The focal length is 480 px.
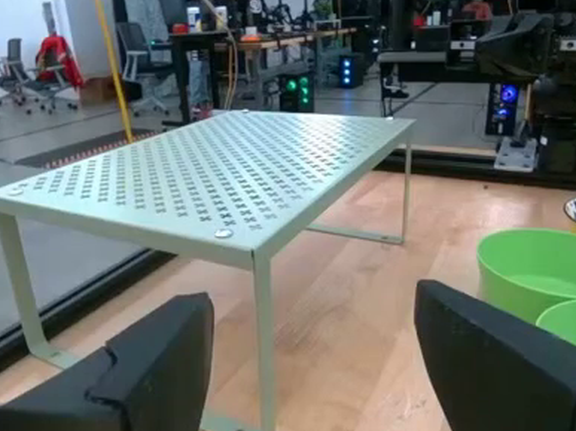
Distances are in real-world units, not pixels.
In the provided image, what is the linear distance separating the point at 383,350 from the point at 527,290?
0.114 meters

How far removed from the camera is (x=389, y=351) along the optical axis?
14.68 inches

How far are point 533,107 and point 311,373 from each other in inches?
20.35

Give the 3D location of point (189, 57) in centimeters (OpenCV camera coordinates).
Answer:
(-96.2, -154.4, 464.2)

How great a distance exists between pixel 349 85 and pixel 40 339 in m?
5.126

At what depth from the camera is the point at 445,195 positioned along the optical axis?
2.222 feet

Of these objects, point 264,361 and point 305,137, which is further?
point 305,137

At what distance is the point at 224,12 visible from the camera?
13.909 ft

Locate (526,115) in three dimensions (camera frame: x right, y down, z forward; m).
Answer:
(0.351, -0.148, 0.724)

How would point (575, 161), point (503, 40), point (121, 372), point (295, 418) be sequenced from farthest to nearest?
point (575, 161), point (503, 40), point (295, 418), point (121, 372)

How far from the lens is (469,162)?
75.5cm

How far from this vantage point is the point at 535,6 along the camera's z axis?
1.737 feet

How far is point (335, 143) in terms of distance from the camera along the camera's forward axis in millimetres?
417

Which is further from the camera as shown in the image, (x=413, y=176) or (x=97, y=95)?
(x=97, y=95)

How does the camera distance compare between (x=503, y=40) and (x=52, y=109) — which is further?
(x=52, y=109)

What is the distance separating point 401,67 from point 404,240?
73.2cm

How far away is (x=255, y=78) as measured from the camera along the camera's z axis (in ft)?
15.558

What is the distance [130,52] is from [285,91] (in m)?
1.710

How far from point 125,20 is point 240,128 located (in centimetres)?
510.7

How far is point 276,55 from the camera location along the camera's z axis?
5005 mm

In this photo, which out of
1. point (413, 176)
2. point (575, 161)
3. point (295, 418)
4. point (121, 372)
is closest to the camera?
point (121, 372)

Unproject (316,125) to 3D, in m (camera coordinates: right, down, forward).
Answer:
(0.028, -0.091, 0.487)

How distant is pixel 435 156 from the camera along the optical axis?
0.797 metres
